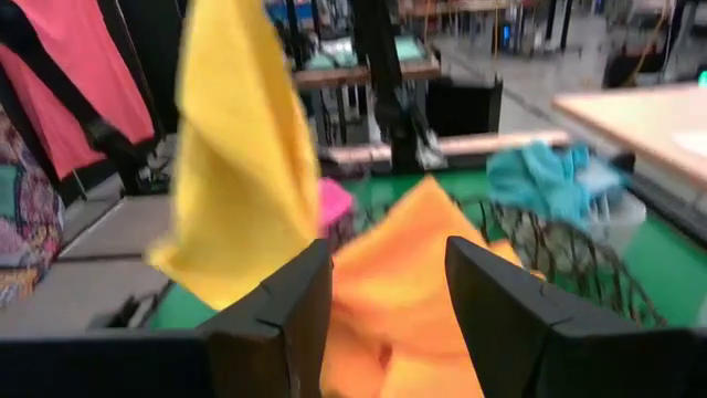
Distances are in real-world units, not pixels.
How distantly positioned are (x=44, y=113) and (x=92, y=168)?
0.779 meters

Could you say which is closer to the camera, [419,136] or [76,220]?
[419,136]

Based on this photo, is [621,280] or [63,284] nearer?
[621,280]

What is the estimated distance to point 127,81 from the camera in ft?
11.055

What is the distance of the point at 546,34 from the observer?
16.070 ft

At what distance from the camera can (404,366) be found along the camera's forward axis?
23.2cm

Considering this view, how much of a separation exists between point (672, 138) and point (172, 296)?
0.968m

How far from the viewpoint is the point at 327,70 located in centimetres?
217.6

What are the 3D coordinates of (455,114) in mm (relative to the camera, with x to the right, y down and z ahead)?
(770, -616, 2678)

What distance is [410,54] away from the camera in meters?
2.154

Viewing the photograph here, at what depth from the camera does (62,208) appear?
2821 mm

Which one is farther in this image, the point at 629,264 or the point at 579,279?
the point at 629,264

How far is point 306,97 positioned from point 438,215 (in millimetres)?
2281

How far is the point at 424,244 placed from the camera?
0.284 metres

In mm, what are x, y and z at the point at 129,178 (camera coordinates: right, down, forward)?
(-503, -42, 806)

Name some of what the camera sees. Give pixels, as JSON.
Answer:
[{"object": "towel", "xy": [239, 189]}]

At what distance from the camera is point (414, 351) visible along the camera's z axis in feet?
0.769

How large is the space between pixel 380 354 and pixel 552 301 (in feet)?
0.739
